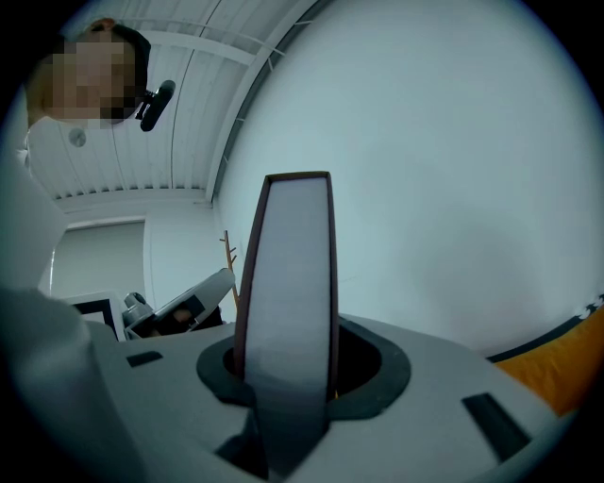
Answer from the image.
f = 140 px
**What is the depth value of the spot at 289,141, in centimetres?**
About 74.4 cm

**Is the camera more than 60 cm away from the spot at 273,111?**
Yep

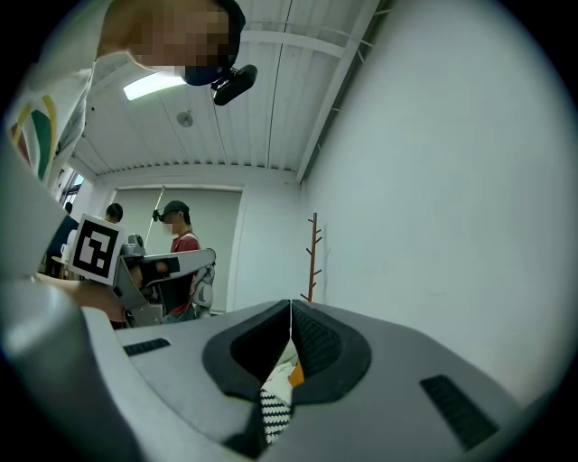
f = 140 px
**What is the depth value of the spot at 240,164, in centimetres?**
About 229.8 cm

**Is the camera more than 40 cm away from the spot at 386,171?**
Yep

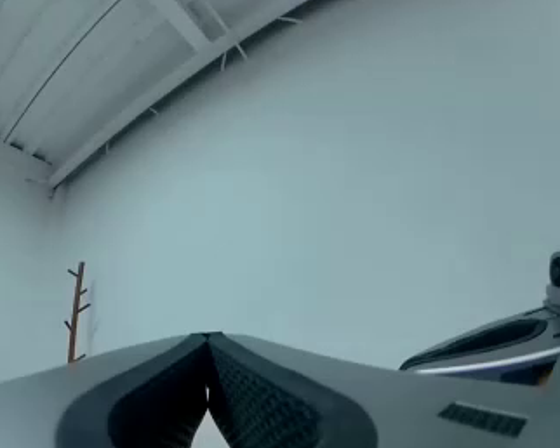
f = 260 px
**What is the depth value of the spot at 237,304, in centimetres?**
About 104.2 cm

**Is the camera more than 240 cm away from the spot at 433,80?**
Nope

